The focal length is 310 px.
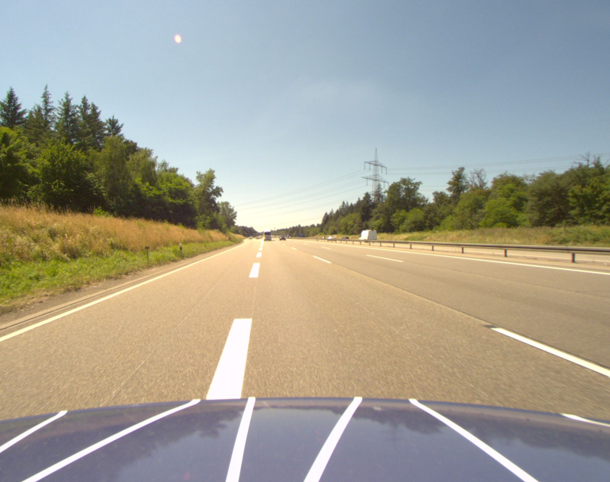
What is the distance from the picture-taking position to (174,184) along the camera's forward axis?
1834 inches

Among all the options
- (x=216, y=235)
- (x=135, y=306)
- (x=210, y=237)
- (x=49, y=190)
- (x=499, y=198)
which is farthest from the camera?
(x=499, y=198)

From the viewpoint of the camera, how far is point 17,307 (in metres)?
6.09

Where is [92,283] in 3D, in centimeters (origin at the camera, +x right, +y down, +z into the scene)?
(-705, 142, 933)

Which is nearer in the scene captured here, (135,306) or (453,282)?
(135,306)

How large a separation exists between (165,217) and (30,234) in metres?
34.4

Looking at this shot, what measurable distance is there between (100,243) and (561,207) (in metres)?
77.6

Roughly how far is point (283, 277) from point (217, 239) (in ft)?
131

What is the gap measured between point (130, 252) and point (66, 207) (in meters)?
25.4

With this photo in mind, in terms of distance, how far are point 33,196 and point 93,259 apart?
31035 millimetres

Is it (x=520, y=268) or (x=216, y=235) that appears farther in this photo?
(x=216, y=235)

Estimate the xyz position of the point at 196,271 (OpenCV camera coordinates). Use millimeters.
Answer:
(-5254, 1455, 14280)

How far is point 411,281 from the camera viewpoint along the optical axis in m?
10.9

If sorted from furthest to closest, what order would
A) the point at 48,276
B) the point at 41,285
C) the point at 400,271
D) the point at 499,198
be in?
the point at 499,198 → the point at 400,271 → the point at 48,276 → the point at 41,285

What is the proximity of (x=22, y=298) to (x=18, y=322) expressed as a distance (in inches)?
67.5

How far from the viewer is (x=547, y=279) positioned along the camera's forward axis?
37.1 feet

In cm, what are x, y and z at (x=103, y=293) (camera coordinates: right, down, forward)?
(-617, 160, 865)

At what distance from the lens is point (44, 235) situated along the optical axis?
35.1 feet

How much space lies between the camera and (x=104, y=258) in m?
13.0

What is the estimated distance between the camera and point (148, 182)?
4511 cm

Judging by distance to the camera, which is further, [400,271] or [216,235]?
[216,235]

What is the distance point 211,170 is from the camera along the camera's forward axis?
73149 millimetres

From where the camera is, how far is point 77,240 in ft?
38.4
